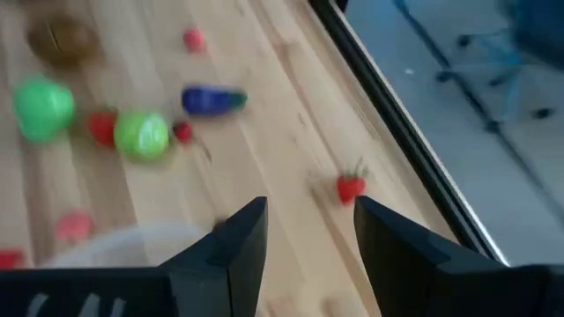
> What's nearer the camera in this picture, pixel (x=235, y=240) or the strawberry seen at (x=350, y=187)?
Should be pixel (x=235, y=240).
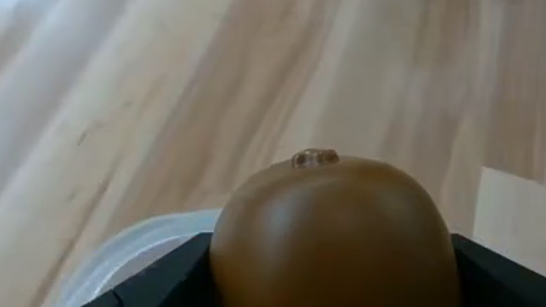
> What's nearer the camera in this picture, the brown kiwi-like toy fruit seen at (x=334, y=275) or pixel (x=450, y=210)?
Should be the brown kiwi-like toy fruit seen at (x=334, y=275).
